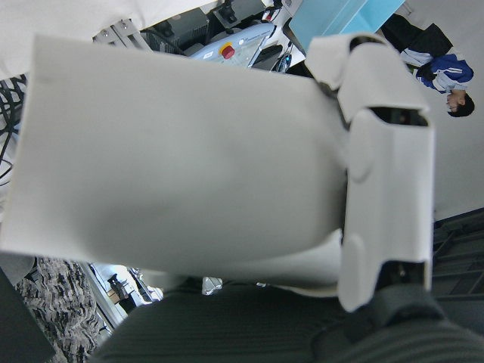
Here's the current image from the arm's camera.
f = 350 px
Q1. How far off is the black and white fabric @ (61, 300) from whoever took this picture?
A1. ~107.3 cm

